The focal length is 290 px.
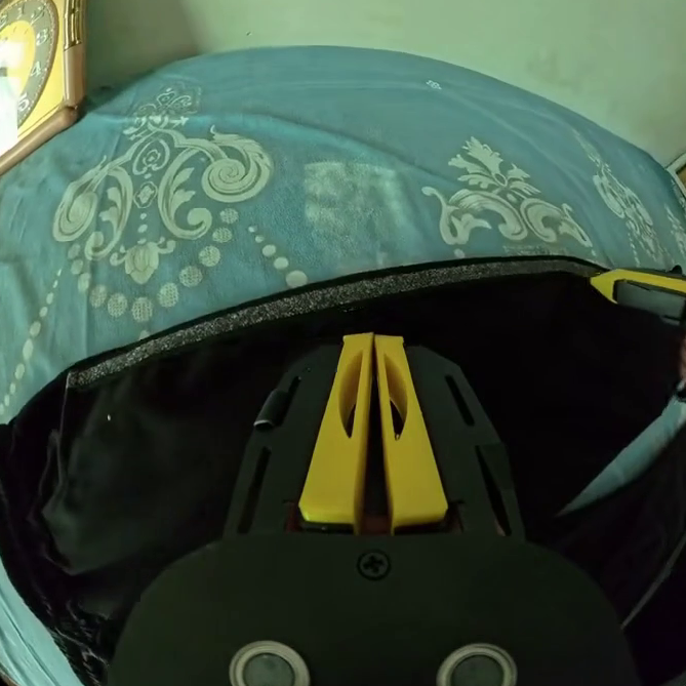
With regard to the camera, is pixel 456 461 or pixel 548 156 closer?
pixel 456 461

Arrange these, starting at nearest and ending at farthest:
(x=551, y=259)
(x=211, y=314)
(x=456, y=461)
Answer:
(x=456, y=461), (x=211, y=314), (x=551, y=259)

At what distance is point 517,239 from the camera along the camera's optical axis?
22.4 centimetres

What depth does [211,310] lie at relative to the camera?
6.77 inches

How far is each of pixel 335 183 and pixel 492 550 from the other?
24.0 cm

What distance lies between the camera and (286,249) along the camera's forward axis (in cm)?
18.9

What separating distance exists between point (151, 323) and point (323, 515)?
16.6 cm

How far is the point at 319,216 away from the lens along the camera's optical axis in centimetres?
19.9

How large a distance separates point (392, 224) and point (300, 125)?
13.9cm

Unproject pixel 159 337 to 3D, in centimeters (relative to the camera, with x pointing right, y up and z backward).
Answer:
(-10.7, 0.3, -15.1)

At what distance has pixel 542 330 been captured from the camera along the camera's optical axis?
0.19m

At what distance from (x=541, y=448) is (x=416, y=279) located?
149 millimetres

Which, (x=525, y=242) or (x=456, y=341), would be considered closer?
(x=456, y=341)

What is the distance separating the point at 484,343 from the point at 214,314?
17.3cm

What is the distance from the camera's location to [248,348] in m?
0.15

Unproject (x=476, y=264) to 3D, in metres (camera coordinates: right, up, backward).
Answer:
(0.095, 0.058, -0.189)

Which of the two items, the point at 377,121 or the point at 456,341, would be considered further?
the point at 377,121

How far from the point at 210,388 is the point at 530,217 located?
0.31 metres

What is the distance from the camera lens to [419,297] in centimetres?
17.6

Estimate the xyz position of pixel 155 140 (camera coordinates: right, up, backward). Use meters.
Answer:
(-0.186, 0.191, -0.205)

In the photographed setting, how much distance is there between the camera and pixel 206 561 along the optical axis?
0.05m

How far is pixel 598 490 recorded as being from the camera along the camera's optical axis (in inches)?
6.32

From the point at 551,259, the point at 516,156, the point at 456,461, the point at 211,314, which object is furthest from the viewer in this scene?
the point at 516,156
